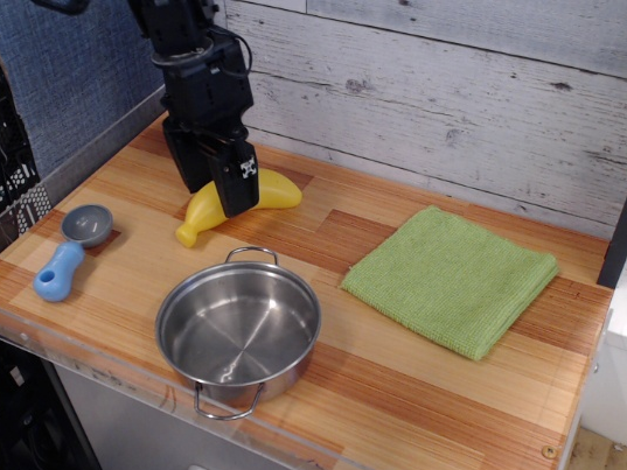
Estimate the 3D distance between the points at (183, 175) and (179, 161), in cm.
1.3
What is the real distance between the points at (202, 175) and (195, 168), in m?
0.009
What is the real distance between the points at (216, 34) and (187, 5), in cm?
4.3
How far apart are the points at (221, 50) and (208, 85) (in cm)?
2.3
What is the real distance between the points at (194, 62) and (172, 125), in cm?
7.6
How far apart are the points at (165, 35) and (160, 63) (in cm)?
1.7
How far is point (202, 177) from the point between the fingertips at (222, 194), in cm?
2.7
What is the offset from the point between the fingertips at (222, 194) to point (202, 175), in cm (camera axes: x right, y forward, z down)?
-1.7, 1.4, -1.6
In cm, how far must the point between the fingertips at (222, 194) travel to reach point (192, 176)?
2.9
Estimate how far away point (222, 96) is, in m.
0.458
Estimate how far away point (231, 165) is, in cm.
45.4
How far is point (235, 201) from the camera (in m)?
0.479
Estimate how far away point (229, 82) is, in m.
0.457
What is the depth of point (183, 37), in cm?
42.6
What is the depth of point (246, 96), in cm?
46.9
